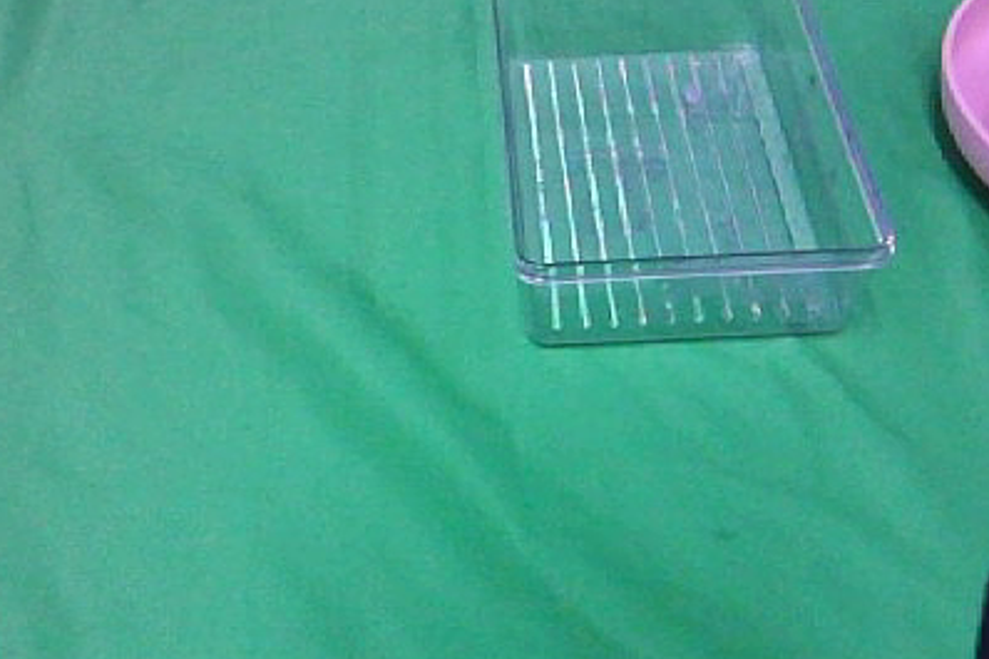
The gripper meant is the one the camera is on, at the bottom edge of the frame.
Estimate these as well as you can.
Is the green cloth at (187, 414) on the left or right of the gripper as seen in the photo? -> Should be left.
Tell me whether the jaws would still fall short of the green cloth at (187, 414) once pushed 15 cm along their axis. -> yes
